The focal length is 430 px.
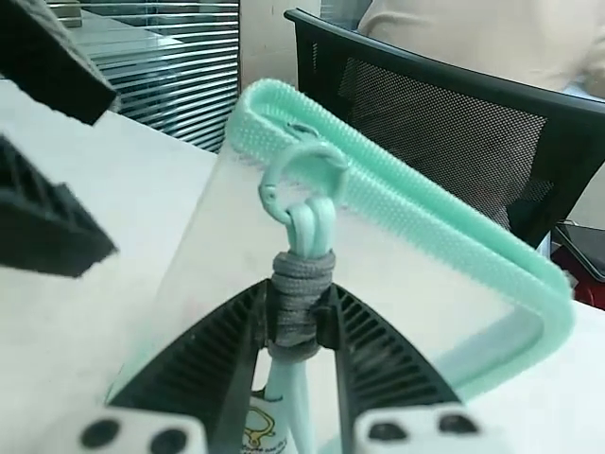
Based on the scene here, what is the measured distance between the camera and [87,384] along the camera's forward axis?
0.281m

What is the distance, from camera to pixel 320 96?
0.672 m

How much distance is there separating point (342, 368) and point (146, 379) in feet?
0.140

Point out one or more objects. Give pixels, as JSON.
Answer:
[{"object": "black chair", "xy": [444, 113]}]

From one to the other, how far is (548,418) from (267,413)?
0.281 m

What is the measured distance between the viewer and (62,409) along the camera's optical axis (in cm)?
26.5

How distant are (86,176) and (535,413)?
48.3 centimetres

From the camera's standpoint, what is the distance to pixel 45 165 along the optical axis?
0.469 metres

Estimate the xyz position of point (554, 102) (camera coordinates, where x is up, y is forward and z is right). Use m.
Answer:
(0.144, 0.495, 0.281)

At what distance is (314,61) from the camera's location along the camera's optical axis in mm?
635

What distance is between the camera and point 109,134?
1.809ft

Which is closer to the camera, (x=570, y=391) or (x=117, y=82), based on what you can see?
(x=570, y=391)

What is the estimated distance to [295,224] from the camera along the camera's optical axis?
135 mm

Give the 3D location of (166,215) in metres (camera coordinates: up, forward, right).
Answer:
(0.012, 0.434, -0.147)

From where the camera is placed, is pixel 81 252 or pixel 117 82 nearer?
pixel 81 252

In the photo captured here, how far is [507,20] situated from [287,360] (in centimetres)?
58.8

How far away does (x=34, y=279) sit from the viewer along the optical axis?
0.340m

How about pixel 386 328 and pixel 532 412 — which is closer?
pixel 386 328
